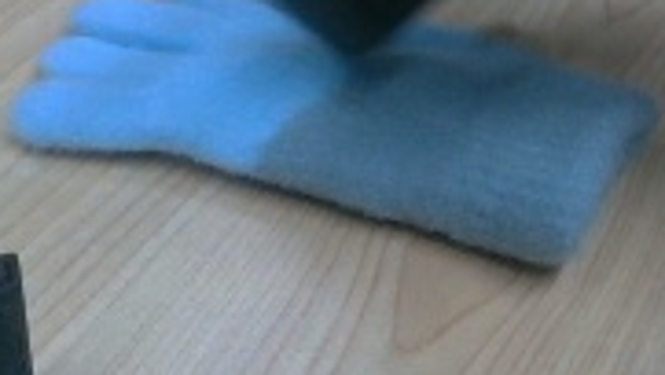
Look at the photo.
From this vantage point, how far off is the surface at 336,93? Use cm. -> 17.3 centimetres.
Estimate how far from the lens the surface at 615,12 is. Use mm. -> 226 millimetres.
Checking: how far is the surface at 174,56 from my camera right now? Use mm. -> 185 millimetres.
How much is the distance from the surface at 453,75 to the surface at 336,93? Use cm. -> 2.6 centimetres.
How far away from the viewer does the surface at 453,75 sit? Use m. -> 0.176 metres.
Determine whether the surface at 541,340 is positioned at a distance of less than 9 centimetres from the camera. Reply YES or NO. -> NO.
